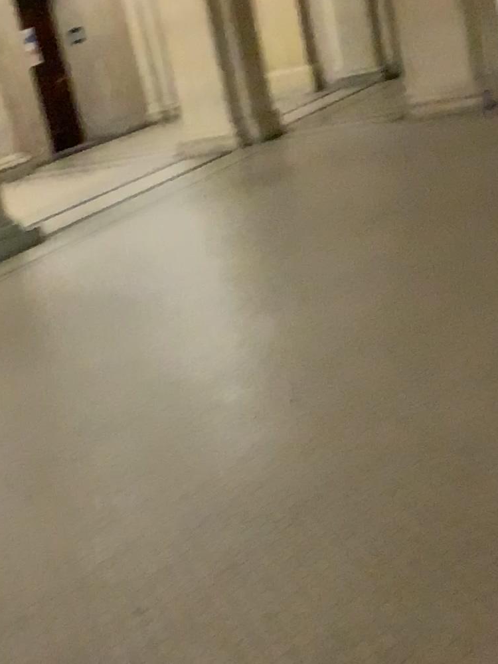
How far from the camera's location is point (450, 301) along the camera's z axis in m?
4.65

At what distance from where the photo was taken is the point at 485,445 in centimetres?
323

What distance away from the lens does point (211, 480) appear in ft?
11.2

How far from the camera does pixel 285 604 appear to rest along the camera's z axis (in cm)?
260

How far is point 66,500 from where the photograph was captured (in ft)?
11.4

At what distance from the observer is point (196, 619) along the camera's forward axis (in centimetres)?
262

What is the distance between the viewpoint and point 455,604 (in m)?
2.46

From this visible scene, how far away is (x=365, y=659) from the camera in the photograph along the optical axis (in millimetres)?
2327
